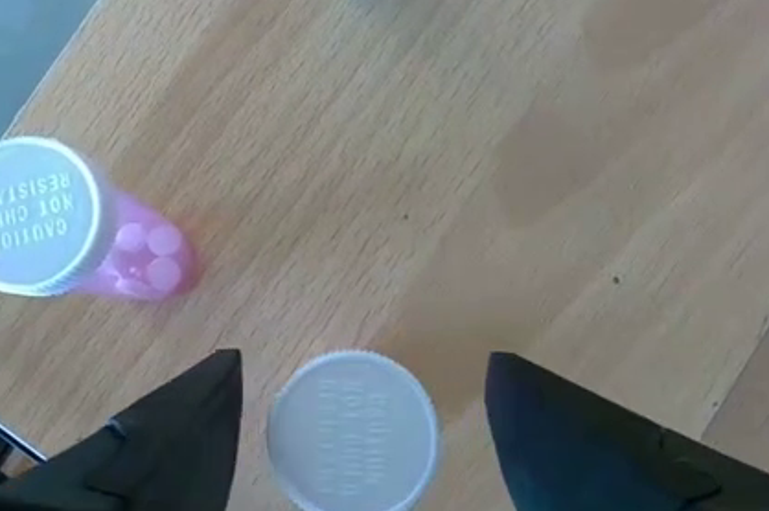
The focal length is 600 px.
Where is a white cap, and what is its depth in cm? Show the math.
Location: (352, 418)
Edge pixels: (267, 439), (436, 439)
Span in pixels = 436 - 267 = 169 px
Actual span ≈ 2.5 cm
Depth = focal length * actual span / span in pixels = 600 * 2.5 / 169 = 8.9 cm
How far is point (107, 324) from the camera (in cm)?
15.6
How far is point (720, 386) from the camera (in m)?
0.144
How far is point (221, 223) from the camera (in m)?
0.156
